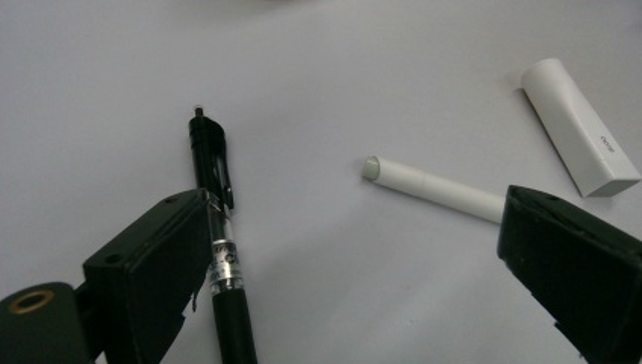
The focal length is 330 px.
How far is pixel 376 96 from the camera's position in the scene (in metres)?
0.200

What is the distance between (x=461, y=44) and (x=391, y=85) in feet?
0.269

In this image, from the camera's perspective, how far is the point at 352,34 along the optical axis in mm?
232

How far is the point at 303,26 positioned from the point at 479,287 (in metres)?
0.195

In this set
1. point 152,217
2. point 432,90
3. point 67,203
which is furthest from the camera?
point 432,90

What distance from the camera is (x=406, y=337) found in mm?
126

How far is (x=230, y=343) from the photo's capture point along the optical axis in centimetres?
11.1

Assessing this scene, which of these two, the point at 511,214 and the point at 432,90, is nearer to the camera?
the point at 511,214

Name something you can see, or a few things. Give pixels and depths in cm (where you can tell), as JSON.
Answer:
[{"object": "white stick", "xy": [435, 187], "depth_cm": 15.9}, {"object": "black pen", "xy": [217, 228]}]

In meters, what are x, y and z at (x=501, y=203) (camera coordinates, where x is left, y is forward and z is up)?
(-0.087, 0.158, -0.010)

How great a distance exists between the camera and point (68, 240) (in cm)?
12.9

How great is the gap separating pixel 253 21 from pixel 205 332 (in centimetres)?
19.5

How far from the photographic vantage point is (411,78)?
21.4 cm

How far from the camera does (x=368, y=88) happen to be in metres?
0.203

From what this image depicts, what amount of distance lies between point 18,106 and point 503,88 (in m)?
0.280

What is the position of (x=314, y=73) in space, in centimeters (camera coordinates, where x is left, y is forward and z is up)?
(0.5, 20.3, 6.7)

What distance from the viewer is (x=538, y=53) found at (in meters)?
0.252
